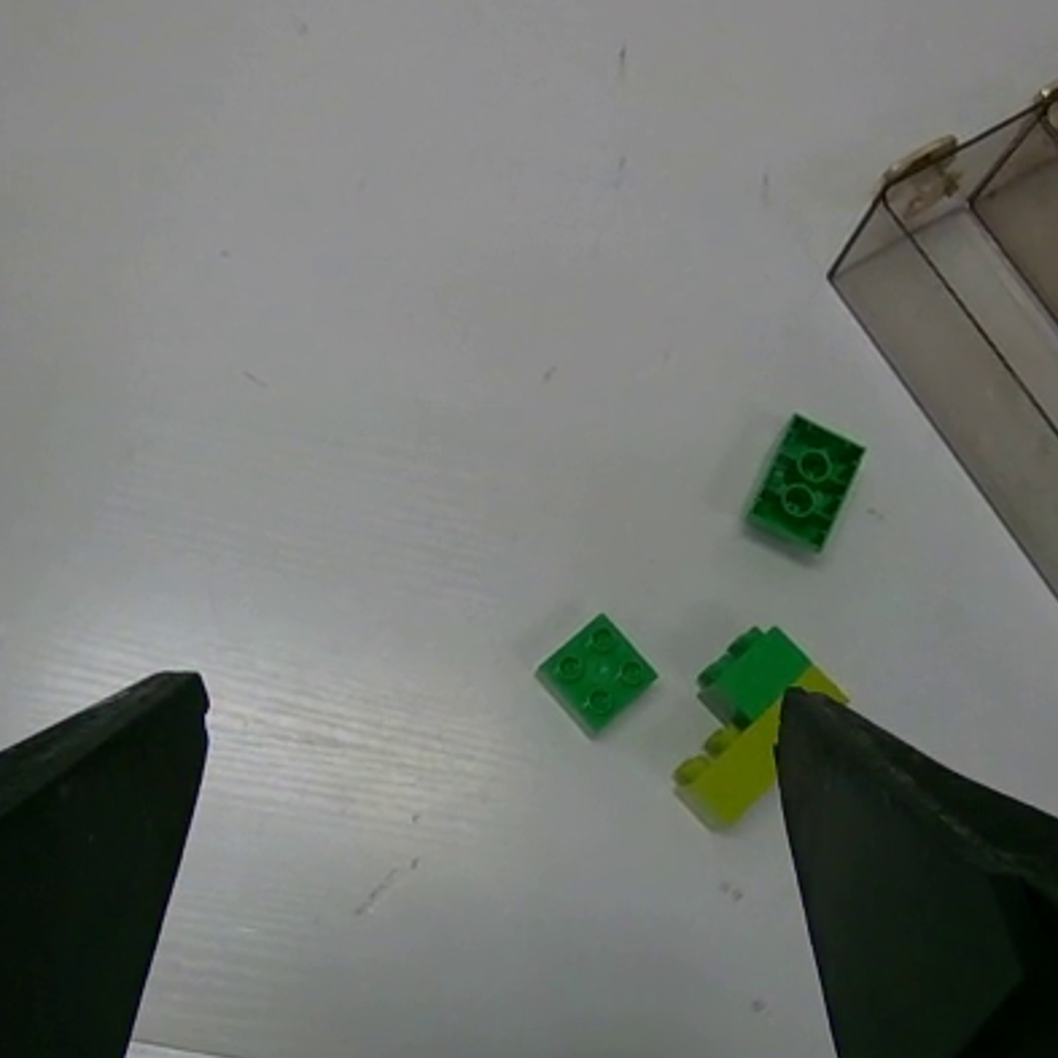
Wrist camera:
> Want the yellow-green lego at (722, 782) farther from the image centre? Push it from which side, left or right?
Left.
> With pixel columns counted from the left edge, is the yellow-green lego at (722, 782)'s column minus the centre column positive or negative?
Positive.
